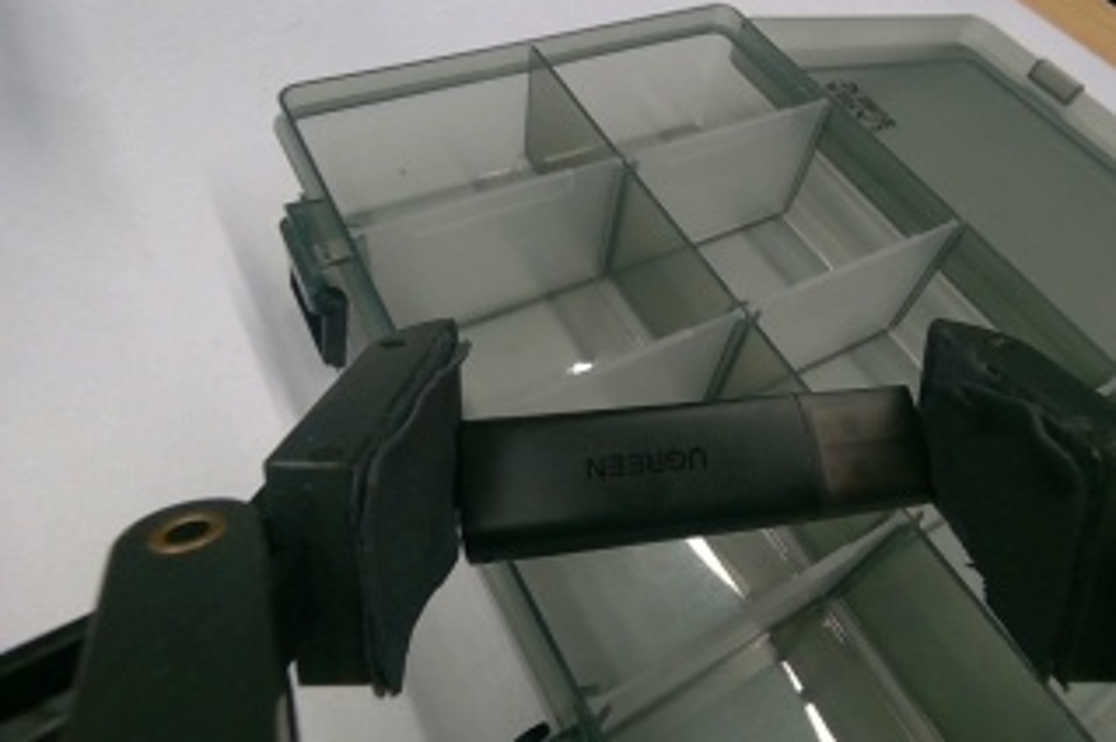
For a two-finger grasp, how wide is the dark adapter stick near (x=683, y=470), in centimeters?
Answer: 1.4
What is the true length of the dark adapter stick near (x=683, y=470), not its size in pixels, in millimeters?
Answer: 53
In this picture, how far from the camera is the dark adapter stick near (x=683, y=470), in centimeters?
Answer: 8.5
